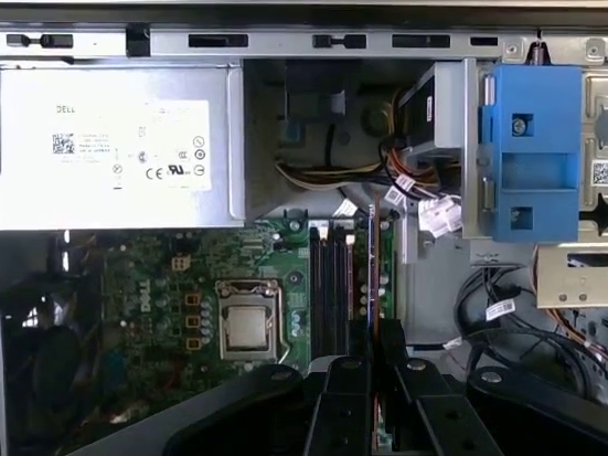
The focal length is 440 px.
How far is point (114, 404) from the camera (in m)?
0.357
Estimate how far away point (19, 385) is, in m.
0.224
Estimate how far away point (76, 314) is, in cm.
27.7
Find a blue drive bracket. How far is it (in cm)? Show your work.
Position in the image: (531, 125)
Edges: (528, 241), (532, 66)
Span in the image = sqrt((532 - 528)^2 + (241 - 66)^2) = 175 px
True span: about 8.0 cm
Distance from the camera = focal length * true span / span in the image = 440 * 8.0 / 175 = 20.1 cm
